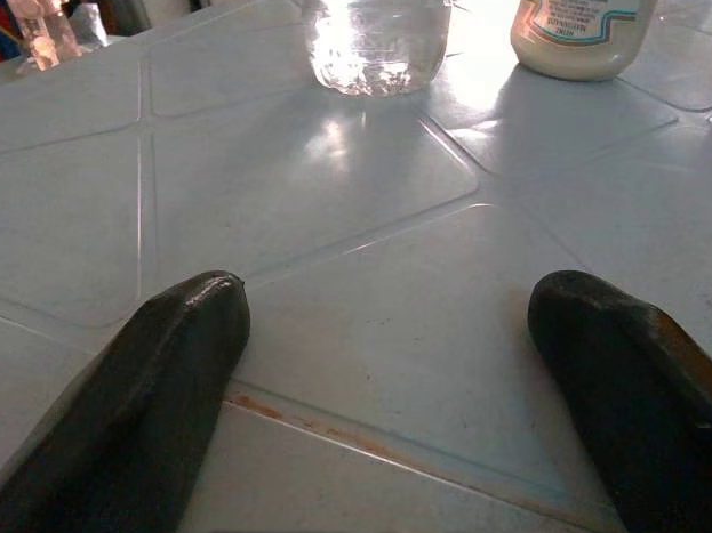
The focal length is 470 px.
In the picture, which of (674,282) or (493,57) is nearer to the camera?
(674,282)

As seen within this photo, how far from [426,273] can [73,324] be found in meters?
0.09

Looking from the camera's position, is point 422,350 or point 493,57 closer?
point 422,350

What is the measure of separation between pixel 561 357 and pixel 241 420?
0.210 feet

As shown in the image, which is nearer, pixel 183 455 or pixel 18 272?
pixel 183 455

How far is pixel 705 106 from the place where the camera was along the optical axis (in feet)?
0.60

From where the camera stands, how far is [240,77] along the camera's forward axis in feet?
0.70

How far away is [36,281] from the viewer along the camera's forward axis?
120 millimetres

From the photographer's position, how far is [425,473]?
83mm

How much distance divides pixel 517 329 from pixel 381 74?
0.12 metres

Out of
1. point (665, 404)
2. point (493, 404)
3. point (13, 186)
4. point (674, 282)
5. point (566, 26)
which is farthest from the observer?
point (566, 26)

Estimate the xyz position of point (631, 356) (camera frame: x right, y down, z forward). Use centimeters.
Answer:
(4.2, 1.4, 6.9)

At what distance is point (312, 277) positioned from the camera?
118mm

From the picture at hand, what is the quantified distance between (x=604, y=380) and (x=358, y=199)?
87mm

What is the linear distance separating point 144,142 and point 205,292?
0.12 metres

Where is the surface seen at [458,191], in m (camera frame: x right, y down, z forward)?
(0.032, -0.024, 0.144)

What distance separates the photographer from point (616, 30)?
0.18 meters

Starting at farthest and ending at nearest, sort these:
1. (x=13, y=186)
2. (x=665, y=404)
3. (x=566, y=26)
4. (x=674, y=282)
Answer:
(x=566, y=26)
(x=13, y=186)
(x=674, y=282)
(x=665, y=404)

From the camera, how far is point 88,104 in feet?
0.66

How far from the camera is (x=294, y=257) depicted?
124 mm

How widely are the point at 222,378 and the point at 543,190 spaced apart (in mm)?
110

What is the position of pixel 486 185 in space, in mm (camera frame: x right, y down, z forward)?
(41, -26, 146)

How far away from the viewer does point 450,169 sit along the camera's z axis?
153mm
